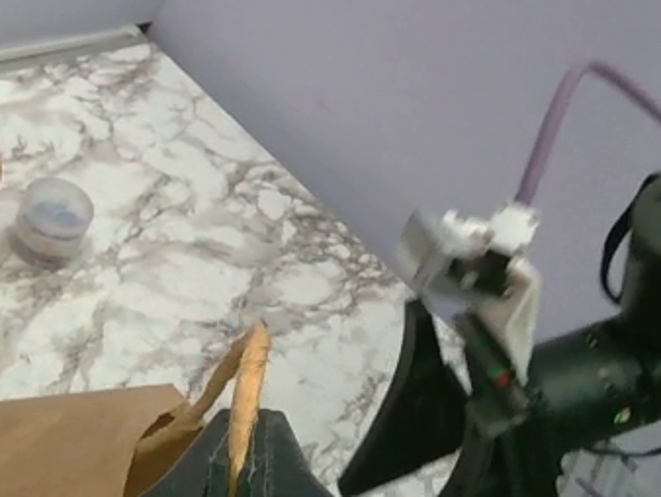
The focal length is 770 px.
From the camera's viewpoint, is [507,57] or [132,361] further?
[507,57]

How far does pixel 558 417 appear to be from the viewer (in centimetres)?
34.9

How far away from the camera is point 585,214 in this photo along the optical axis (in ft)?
2.759

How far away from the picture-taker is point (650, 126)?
786mm

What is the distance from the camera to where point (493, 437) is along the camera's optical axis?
0.315 metres

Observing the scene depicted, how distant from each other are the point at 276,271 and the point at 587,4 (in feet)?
1.312

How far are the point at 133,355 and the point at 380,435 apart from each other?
29.5 cm

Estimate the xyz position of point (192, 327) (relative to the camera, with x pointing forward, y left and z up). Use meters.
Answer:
(0.694, 0.127, -0.073)

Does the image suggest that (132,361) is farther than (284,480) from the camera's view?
Yes

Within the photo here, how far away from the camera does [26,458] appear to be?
0.174 m

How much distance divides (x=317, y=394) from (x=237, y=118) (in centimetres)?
42.8

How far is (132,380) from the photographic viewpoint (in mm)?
617

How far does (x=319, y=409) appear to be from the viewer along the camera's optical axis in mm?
711

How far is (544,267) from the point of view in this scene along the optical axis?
2.885ft

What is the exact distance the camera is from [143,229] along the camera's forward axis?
749mm

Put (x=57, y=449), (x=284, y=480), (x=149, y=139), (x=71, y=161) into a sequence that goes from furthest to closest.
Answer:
(x=149, y=139) → (x=71, y=161) → (x=57, y=449) → (x=284, y=480)

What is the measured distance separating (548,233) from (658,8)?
243 millimetres

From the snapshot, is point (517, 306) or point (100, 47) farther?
point (100, 47)

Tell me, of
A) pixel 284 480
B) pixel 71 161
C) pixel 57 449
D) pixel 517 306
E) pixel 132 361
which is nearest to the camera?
pixel 284 480

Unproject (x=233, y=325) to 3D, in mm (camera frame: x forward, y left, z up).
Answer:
(725, 93, -74)

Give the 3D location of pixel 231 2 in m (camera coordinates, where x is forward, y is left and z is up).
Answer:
(0.971, 0.123, 0.299)

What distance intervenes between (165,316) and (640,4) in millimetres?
528

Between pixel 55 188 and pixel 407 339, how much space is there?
37.4 centimetres
